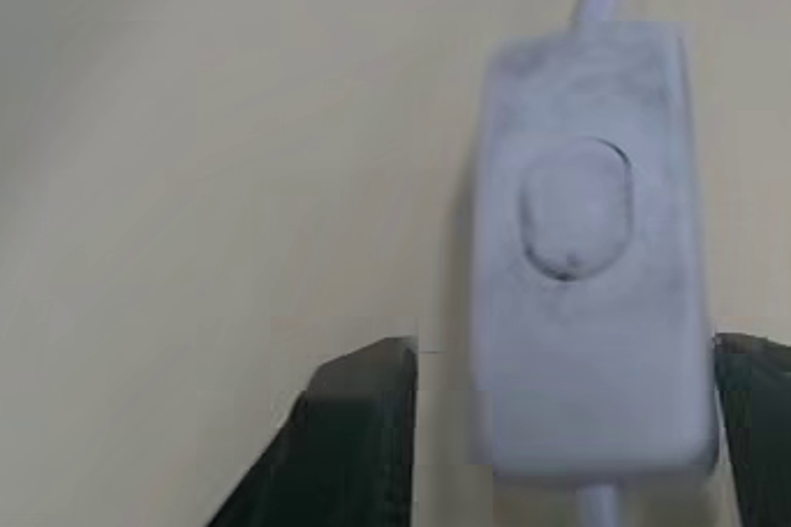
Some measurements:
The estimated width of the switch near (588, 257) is 12 millimetres.
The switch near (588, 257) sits 97 millimetres from the camera.
